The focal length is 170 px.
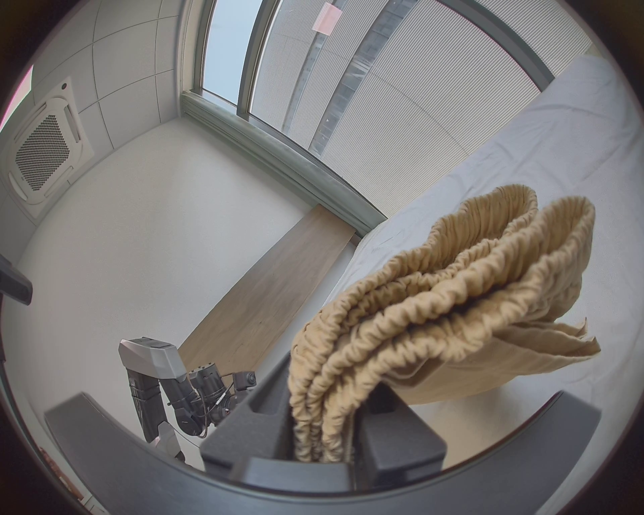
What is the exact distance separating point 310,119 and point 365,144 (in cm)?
47.1

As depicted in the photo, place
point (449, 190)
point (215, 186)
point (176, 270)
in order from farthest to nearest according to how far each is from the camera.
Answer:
point (215, 186), point (176, 270), point (449, 190)

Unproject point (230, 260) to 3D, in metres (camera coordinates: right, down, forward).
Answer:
(-0.586, 0.010, 1.047)

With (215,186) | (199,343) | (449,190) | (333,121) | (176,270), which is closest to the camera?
(449,190)

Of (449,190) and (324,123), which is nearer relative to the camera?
(449,190)

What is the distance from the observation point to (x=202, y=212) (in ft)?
3.60

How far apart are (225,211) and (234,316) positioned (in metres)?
0.77

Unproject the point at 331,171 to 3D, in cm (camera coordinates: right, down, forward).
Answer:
(7.5, -68.3, 128.7)

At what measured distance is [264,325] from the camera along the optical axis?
0.91 meters

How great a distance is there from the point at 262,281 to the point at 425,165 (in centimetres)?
122.1

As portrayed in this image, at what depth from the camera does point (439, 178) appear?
2.885ft

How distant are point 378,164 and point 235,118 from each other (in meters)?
1.27

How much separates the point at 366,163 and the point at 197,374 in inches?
53.77

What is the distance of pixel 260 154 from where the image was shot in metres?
1.29

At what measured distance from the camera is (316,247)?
1.24 m

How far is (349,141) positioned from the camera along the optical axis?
1077 mm

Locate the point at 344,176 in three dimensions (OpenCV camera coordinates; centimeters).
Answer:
(18.3, -65.1, 130.1)

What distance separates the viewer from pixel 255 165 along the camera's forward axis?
1.43 metres

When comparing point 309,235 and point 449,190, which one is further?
point 309,235

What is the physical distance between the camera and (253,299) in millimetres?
950

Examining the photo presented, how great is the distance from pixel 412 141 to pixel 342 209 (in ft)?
2.25

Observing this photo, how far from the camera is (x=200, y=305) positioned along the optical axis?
86.5 centimetres
